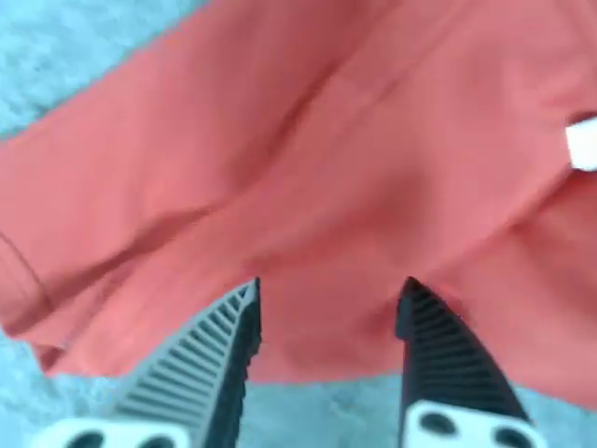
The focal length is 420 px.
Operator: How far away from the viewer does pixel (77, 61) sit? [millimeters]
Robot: 141 mm
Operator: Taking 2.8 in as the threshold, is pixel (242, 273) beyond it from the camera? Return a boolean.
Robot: true
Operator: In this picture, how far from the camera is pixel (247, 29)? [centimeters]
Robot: 14.0 cm
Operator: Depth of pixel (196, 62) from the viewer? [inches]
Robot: 5.6 in
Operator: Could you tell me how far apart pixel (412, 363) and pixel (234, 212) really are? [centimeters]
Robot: 8.8 cm
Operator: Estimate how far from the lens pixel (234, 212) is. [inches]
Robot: 6.1 in
